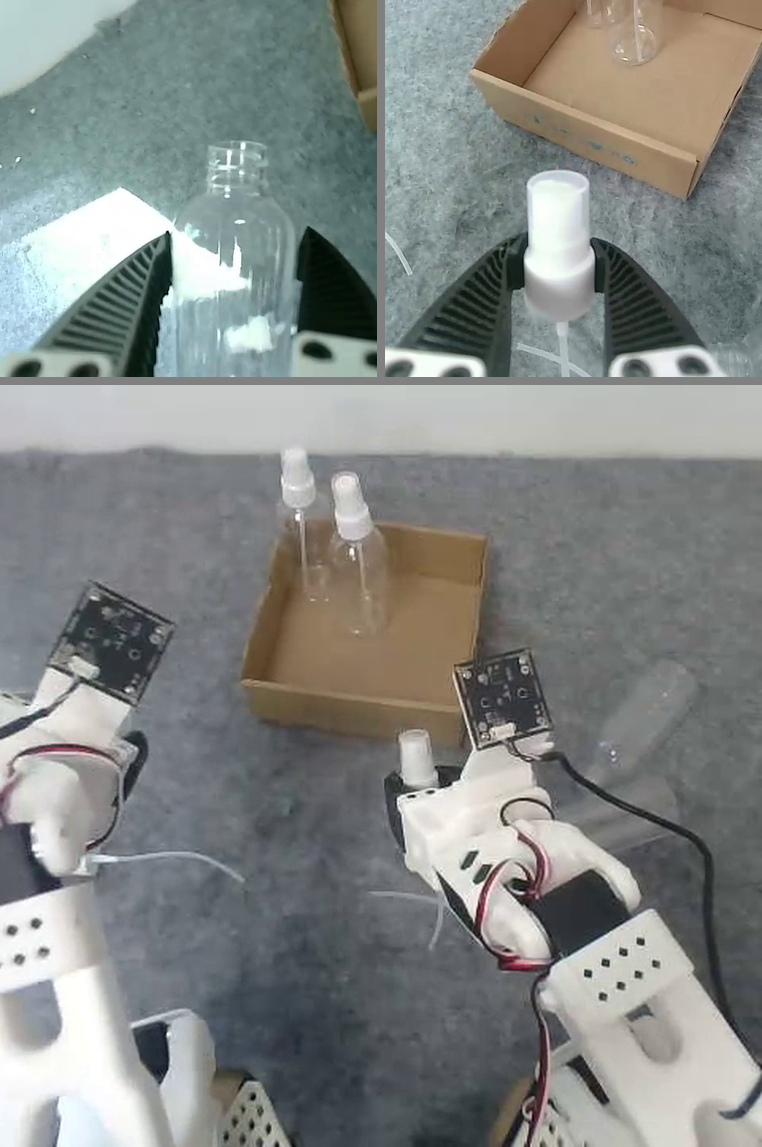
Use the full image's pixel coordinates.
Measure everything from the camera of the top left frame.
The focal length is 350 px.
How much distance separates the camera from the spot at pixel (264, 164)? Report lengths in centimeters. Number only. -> 30.1
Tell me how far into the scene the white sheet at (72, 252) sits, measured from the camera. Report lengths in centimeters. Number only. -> 39.7
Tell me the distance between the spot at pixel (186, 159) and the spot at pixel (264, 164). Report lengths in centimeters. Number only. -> 8.0
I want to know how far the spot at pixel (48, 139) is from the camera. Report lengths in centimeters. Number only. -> 46.4
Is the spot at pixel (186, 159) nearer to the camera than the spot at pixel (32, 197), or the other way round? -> spot at pixel (186, 159)
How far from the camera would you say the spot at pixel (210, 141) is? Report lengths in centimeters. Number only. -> 33.4
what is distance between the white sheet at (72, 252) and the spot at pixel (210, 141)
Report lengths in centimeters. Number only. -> 19.7
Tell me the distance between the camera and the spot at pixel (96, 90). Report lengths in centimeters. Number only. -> 43.6
